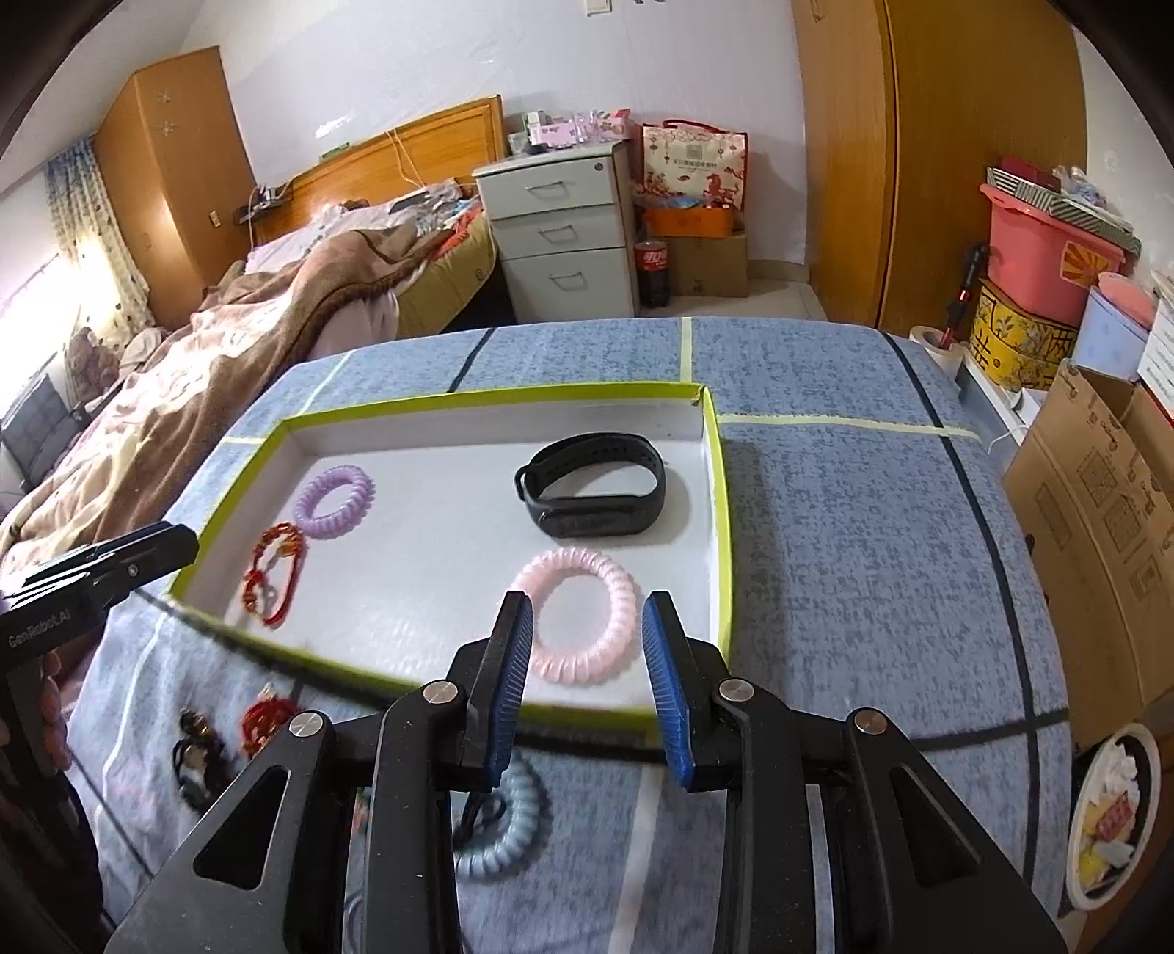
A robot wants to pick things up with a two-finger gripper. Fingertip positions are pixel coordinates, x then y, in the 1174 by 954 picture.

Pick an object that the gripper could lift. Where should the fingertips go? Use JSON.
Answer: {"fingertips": [[504, 509], [682, 484]]}

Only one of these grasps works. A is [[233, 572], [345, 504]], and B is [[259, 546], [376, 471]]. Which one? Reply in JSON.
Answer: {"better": "B", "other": "slips"}

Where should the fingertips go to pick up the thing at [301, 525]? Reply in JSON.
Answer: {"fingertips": [[296, 492], [375, 516]]}

